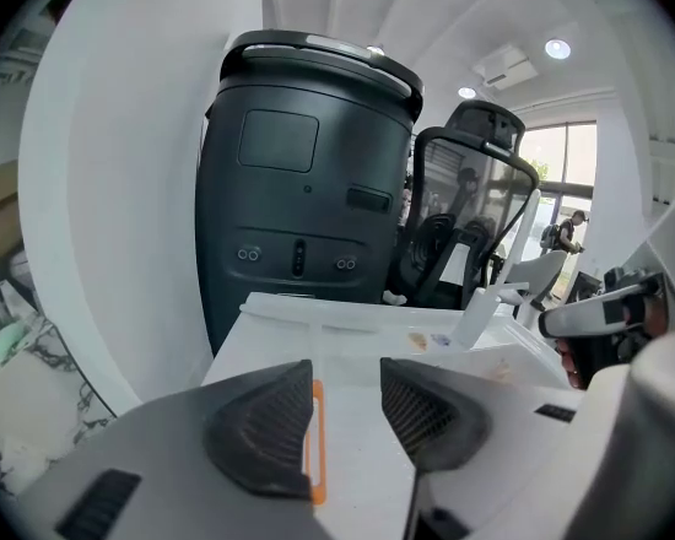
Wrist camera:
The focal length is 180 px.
Q: Checking: how far is the point at (181,188) from my camera right now? Report lengths in inches.
A: 9.6
Q: The point at (439,320) is less than 7 inches from camera, true? (Y/N)
A: N
Q: what is distance of the point at (201,123) to the camera
Report lengths in inches.
A: 9.3
